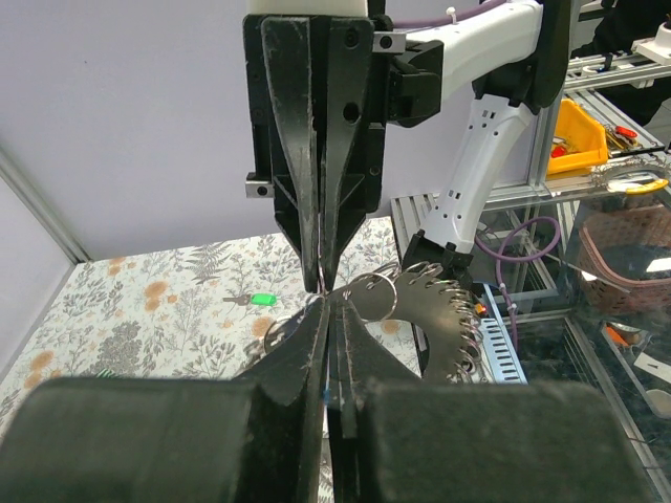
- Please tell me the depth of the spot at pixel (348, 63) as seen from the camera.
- 18.3 cm
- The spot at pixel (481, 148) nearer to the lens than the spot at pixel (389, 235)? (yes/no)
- Yes
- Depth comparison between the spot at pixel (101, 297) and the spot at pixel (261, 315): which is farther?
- The spot at pixel (101, 297)
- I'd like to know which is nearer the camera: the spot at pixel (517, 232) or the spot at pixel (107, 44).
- The spot at pixel (107, 44)
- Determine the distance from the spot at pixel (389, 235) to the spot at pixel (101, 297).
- 58.8 cm
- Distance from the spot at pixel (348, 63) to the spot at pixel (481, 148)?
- 36.7 cm
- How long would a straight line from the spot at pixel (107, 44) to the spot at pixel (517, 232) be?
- 78.4 cm
